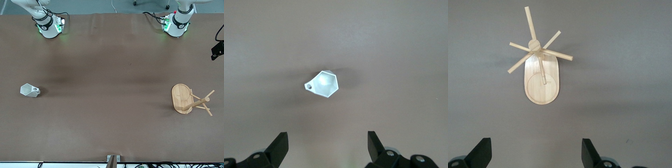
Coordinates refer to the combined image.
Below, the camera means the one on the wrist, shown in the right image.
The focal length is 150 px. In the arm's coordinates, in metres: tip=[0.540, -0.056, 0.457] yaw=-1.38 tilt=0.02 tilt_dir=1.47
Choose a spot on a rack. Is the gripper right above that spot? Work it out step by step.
Rack: at (541, 68)
Where the gripper would land: (546, 95)
Error right in the image ≈ -0.007 m
Error up in the image ≈ 0.100 m
Image right, in the arm's axes = (cos(yaw), sin(yaw)) = (cos(-1.38), sin(-1.38)) = (0.190, -0.982)
Image up, in the arm's axes = (-sin(yaw), cos(yaw)) = (0.982, 0.190)
Move = error right × image right + error up × image up = -0.007 × (0.190, -0.982) + 0.100 × (0.982, 0.190) = (0.097, 0.026) m
New position = tip + move = (0.540, -0.056) + (0.097, 0.026) = (0.637, -0.030) m
Length of the move = √(0.097² + 0.026²) = 0.100 m
Lined up (within 0.02 m)? 0.100 ≥ 0.02, so no
